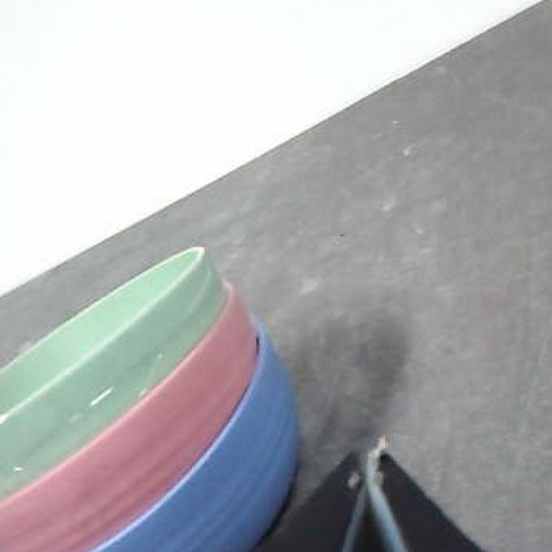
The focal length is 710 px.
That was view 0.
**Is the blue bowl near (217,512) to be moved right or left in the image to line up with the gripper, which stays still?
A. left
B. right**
B

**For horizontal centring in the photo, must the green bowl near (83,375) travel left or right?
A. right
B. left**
A

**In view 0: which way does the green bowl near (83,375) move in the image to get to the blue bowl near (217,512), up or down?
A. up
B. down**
B

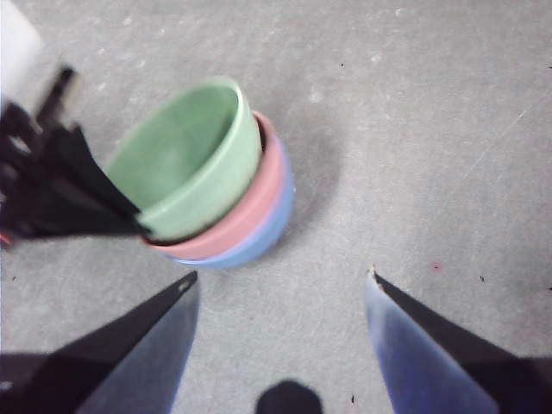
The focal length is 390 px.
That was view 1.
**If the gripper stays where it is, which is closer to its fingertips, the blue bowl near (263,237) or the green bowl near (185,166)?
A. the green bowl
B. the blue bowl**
B

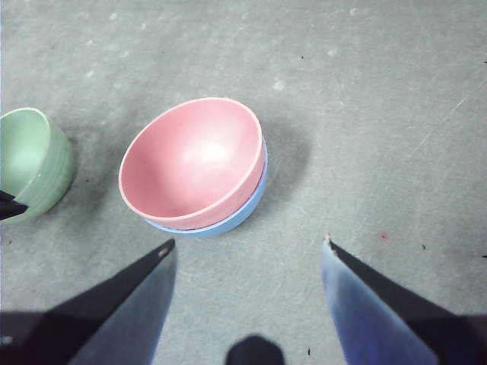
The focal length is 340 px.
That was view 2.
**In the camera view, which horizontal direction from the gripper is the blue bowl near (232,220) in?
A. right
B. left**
B

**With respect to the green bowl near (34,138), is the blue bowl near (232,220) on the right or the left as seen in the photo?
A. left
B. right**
B

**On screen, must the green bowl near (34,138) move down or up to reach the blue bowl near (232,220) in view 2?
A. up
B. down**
B

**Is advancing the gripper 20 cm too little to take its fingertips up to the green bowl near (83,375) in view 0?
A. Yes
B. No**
B

